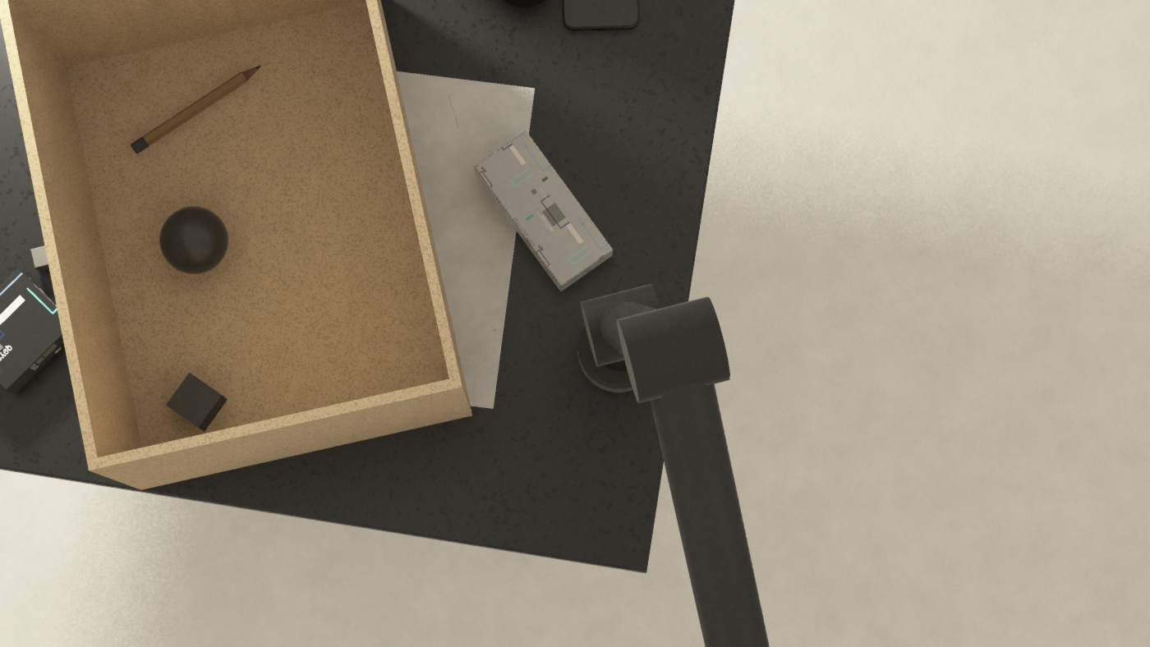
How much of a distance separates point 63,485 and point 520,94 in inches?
39.64

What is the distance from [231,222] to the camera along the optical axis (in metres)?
1.976

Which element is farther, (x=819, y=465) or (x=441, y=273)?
(x=819, y=465)

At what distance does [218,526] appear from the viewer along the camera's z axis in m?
2.705

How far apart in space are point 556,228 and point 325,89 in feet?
0.822

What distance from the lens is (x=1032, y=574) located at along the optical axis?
8.876ft

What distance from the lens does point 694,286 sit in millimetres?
2754

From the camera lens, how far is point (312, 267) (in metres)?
1.971

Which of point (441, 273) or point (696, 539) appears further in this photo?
point (441, 273)

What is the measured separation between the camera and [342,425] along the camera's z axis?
71.29 inches

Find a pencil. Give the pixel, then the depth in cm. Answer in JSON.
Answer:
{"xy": [192, 110], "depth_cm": 198.0}

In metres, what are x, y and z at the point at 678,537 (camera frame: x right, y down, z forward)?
(0.127, 0.264, 2.708)

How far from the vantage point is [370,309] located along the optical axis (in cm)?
196.5

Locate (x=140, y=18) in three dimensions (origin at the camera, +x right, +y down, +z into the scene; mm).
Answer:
(-377, -265, 1908)

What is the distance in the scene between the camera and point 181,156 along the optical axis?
1.984m

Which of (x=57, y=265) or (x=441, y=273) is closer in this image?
(x=57, y=265)

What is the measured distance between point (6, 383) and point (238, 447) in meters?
0.260
